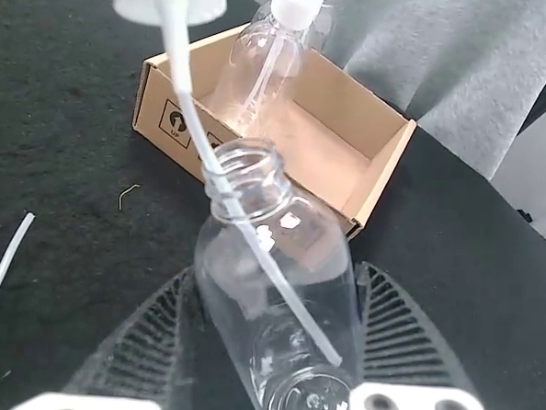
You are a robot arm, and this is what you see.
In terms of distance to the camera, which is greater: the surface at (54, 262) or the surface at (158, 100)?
surface at (158, 100)
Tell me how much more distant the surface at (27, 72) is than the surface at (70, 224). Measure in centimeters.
4.5
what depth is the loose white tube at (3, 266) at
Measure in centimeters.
18.4
